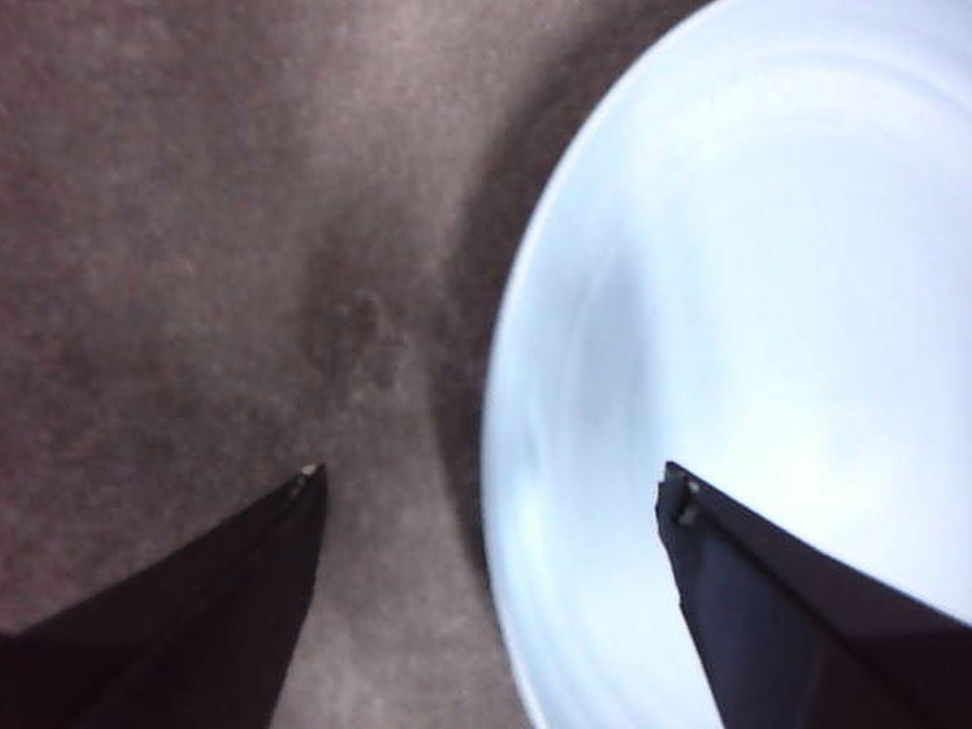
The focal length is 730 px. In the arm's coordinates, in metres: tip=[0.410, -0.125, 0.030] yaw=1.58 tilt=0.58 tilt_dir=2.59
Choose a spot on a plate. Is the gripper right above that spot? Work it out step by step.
Plate: at (753, 297)
Where the gripper would land: (477, 486)
Error right in the picture ≈ 0.067 m
Error up in the picture ≈ 0.040 m
Picture right, in the arm's axes = (cos(yaw), sin(yaw)) = (cos(1.58), sin(1.58)) = (-0.009, 1.000)
Picture up, in the arm's axes = (-sin(yaw), cos(yaw)) = (-1.000, -0.009)
Move = error right × picture right + error up × picture up = 0.067 × (-0.009, 1.000) + 0.040 × (-1.000, -0.009) = (-0.041, 0.067) m
New position = tip + move = (0.410, -0.125) + (-0.041, 0.067) = (0.369, -0.058) m
Distance to move = √((-0.041)² + 0.067²) = 0.079 m
Lined up (within 0.02 m)? 0.079 ≥ 0.02, so no
